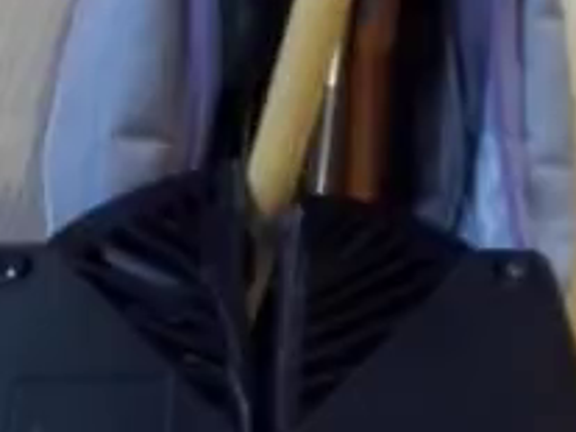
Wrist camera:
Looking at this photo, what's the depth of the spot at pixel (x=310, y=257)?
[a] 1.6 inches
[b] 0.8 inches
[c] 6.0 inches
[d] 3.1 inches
[c]
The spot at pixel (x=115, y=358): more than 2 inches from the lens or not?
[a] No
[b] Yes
[b]
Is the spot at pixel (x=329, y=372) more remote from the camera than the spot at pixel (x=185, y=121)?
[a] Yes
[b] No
[b]
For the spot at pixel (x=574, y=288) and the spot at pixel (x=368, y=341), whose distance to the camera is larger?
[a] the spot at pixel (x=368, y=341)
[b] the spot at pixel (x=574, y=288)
[b]
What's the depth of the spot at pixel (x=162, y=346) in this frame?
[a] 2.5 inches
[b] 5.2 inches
[b]
